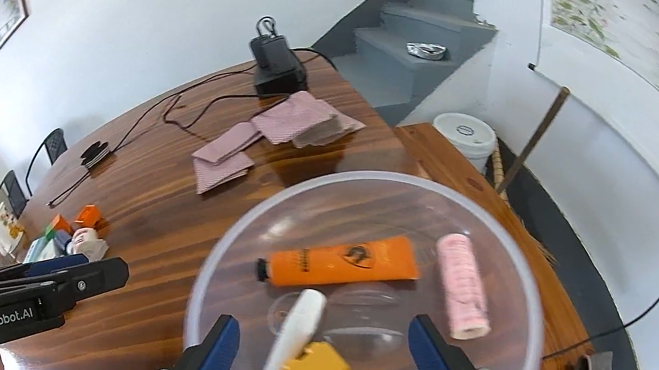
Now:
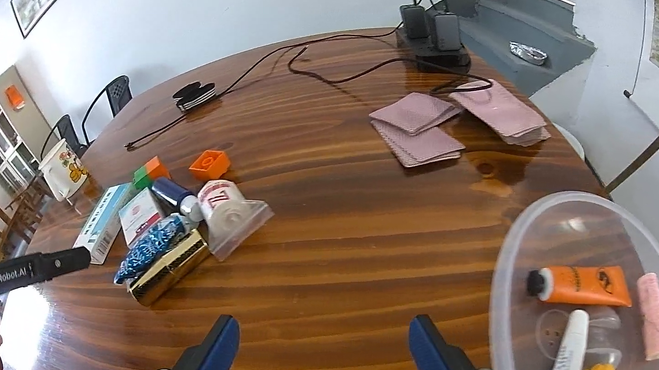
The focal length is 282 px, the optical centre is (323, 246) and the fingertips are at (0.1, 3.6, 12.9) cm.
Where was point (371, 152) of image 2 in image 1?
[184, 186]
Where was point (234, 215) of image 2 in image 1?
[88, 251]
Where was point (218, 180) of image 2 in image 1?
[84, 228]
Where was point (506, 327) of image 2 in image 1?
[195, 318]
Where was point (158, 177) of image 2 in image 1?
[58, 229]
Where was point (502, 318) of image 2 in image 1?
[194, 310]
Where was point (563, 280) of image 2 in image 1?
[284, 263]
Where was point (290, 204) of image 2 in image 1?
[125, 238]
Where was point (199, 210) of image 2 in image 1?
[72, 251]
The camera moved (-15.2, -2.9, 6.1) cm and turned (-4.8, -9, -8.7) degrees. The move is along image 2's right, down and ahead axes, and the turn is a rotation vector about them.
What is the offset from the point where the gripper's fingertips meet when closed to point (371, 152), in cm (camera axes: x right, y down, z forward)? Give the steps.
Match in image 1: (184, 186)
Lens distortion: too large to triangulate
Estimated depth ≈ 26.3 cm
Right of the camera ≈ 4.7 cm
Down from the camera ≈ -9.3 cm
Offset = (right, down, depth) - fingertips = (4.7, -9.3, 26.3) - (0.1, 3.6, 12.9) = (4.6, -12.9, 13.4) cm
Between the fingers? no
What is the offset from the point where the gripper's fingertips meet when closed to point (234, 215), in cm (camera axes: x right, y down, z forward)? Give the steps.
Match in image 1: (88, 251)
Lens distortion: too large to triangulate
Estimated depth ≈ 20.8 cm
Right of the camera ≈ -6.8 cm
Down from the camera ≈ -2.4 cm
Offset = (right, down, depth) - fingertips = (-6.8, -2.4, 20.8) - (0.1, 3.6, 12.9) = (-6.9, -6.0, 7.9) cm
Between the fingers? no
